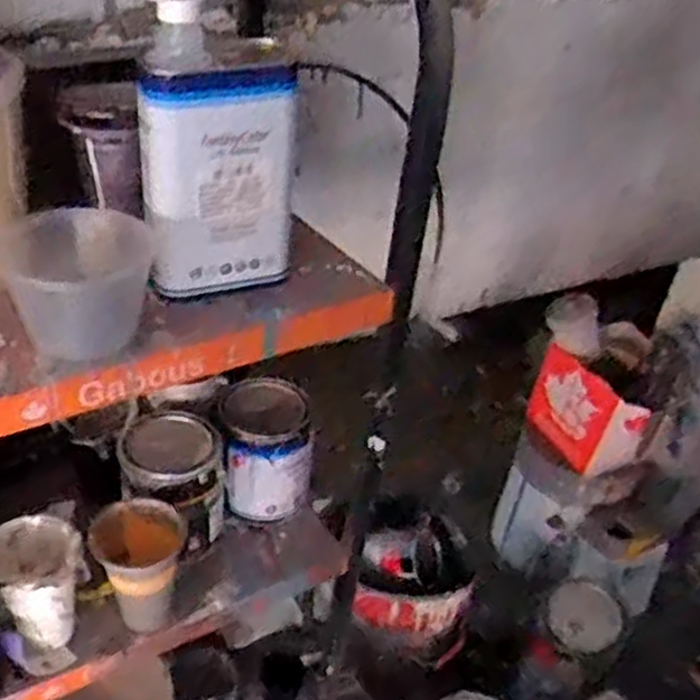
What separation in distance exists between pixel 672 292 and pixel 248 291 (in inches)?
46.94

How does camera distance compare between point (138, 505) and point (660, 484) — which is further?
point (660, 484)

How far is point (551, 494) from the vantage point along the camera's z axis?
1753 mm

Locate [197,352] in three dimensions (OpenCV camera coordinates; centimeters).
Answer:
(-11.7, 0.2, 63.7)

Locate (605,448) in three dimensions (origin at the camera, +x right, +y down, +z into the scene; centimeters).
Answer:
(47.9, 19.1, 162.5)

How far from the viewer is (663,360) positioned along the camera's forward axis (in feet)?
5.425

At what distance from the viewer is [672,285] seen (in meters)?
1.650

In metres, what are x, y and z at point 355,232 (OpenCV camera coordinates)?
(0.005, -0.140, 1.044)

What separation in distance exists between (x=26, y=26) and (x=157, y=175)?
273mm

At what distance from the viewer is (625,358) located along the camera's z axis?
1.635 metres

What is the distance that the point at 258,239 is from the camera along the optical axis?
2.203 feet

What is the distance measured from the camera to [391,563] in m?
1.415

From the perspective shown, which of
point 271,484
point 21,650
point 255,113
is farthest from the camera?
point 271,484

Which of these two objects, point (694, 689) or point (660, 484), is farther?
point (660, 484)

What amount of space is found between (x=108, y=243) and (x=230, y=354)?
0.427 ft

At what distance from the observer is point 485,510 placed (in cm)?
191.3

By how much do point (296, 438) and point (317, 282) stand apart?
0.726 ft

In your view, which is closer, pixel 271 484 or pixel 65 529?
pixel 65 529

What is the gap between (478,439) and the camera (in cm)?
193.1

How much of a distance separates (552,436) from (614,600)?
340mm

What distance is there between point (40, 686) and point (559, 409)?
3.830 feet

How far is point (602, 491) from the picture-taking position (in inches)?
71.10

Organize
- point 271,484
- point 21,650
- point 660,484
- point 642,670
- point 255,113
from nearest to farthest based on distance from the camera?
point 255,113, point 21,650, point 271,484, point 642,670, point 660,484
